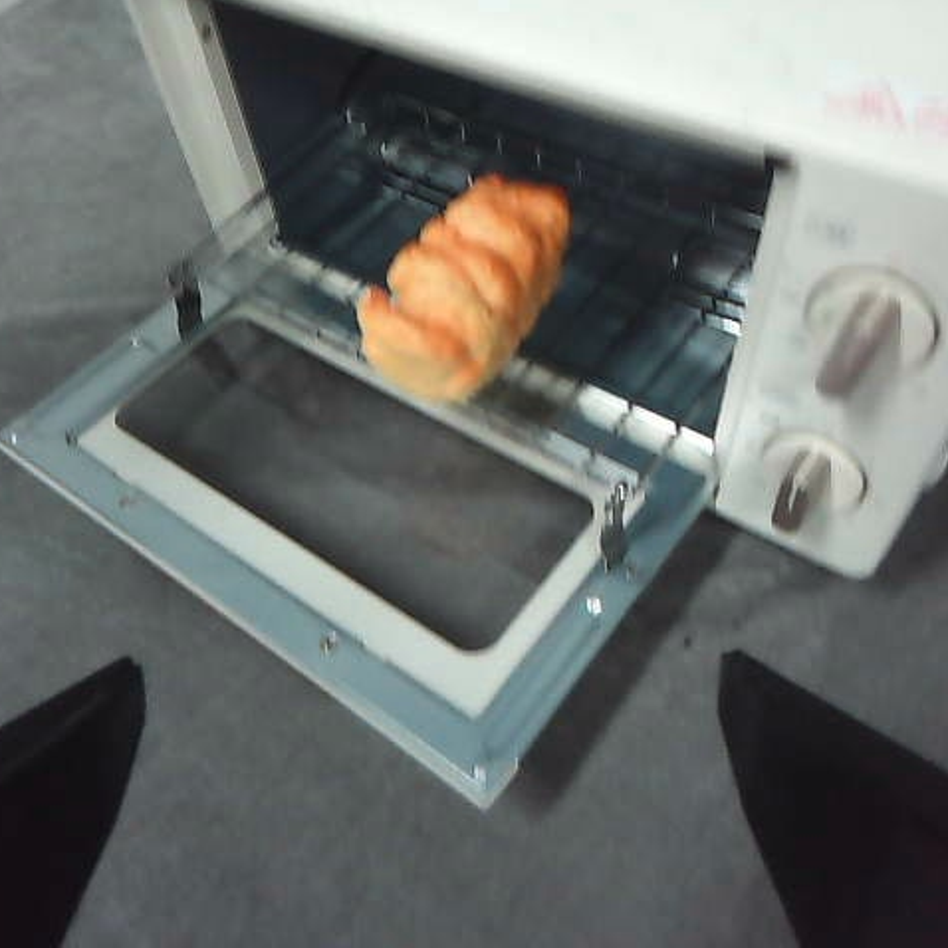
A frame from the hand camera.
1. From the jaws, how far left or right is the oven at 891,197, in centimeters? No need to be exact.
right by 12
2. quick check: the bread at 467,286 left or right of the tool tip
right
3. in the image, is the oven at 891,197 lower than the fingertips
no
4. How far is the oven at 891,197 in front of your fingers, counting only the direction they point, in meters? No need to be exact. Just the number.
0.14
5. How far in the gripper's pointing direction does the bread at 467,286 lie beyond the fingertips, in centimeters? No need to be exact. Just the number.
24
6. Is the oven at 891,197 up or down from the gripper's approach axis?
up
